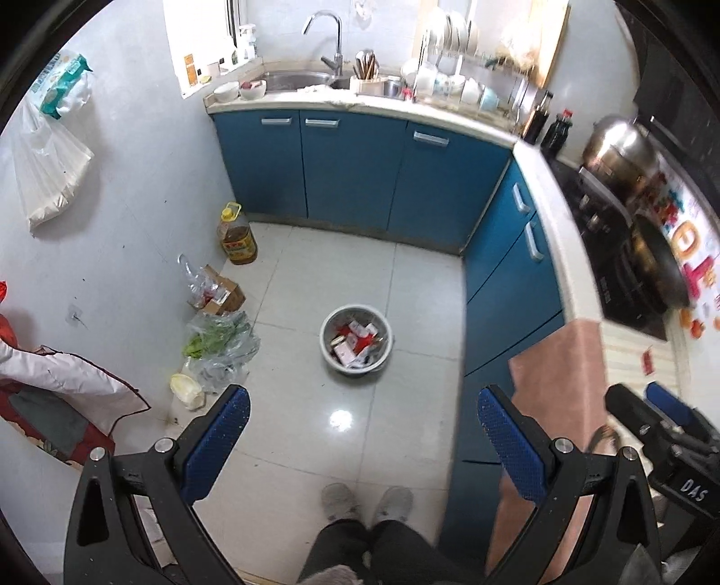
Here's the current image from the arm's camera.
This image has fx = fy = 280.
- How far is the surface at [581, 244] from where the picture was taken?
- approximately 51.9 centimeters
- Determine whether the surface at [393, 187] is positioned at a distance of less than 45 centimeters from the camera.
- no
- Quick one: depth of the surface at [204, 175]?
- approximately 95.8 centimeters
